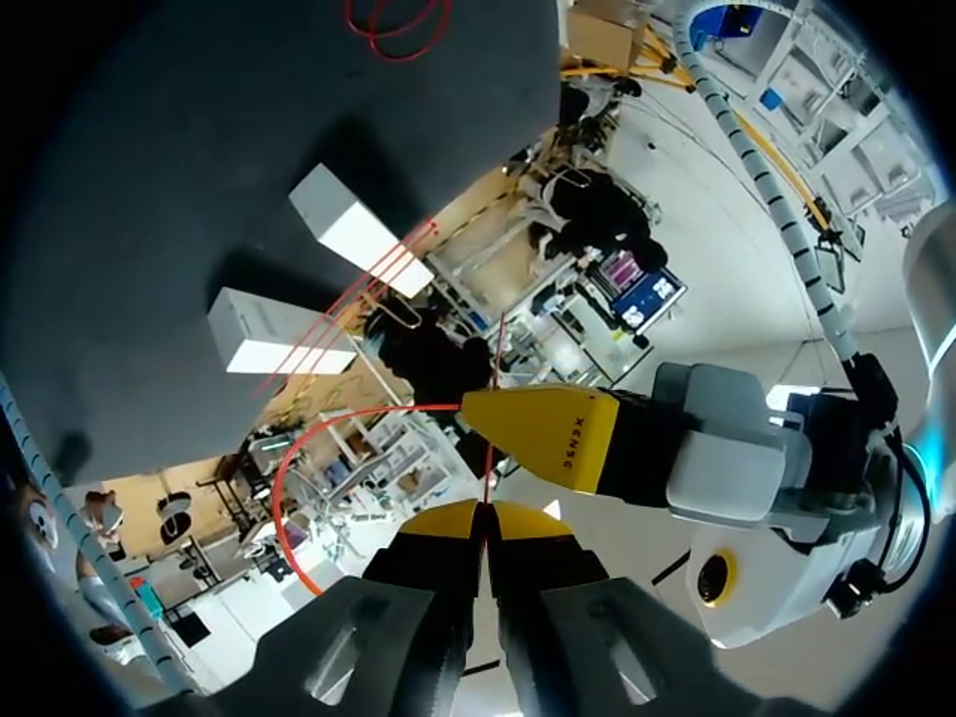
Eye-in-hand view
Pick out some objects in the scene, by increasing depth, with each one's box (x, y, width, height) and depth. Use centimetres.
1. white rectangular box: [290, 164, 143, 135], 28.5 cm
2. white rectangular box: [208, 288, 148, 87], 32.8 cm
3. blue computer monitor: [611, 269, 76, 66], 224.9 cm

